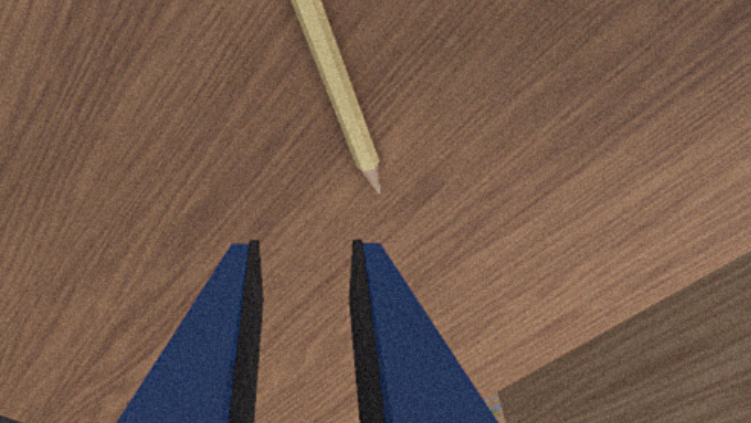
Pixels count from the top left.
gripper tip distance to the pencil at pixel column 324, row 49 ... 8.5cm
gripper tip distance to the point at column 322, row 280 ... 13.6cm
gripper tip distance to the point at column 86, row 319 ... 19.4cm
